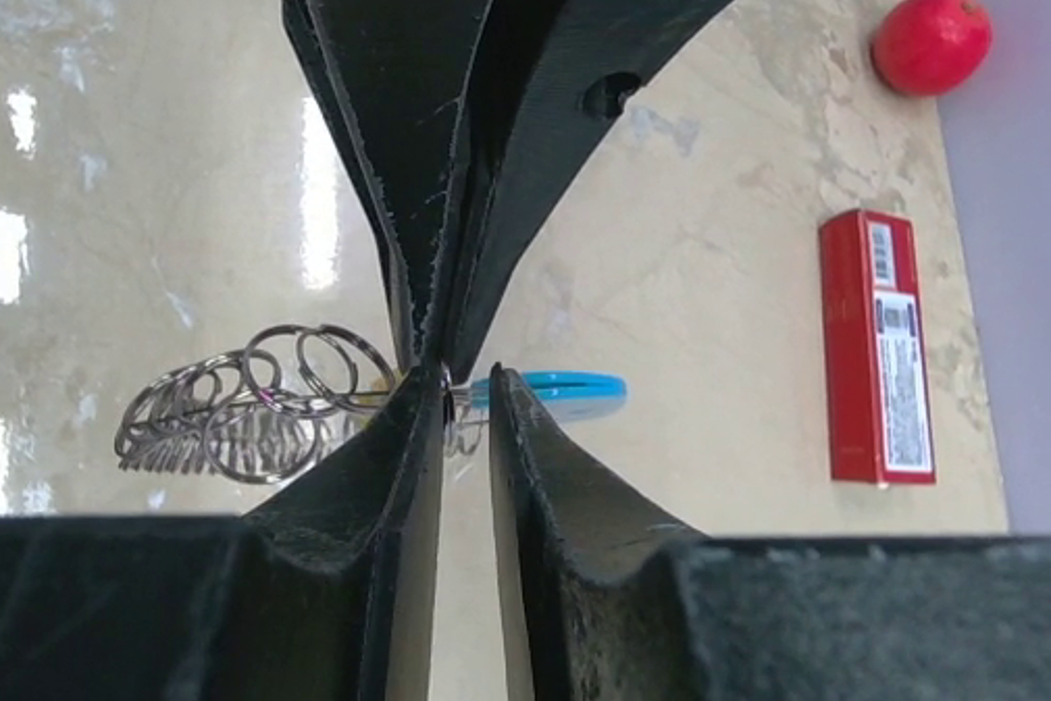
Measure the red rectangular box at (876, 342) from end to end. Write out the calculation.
Actual size ≈ 18.5 cm
Edges: (870, 212), (884, 484)
Size in pixels = √((884 − 870)² + (484 − 212)²) = 272 px
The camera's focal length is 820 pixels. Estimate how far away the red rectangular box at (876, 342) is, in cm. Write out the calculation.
Distance = focal length × actual size ÷ size in pixels = 820 × 18.5 ÷ 272 = 55.8 cm
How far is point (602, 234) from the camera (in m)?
0.545
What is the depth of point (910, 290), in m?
0.565
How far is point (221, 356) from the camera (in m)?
0.453
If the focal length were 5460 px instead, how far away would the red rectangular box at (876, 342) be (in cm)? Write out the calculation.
Distance = focal length × actual size ÷ size in pixels = 5460 × 18.5 ÷ 272 = 371.4 cm
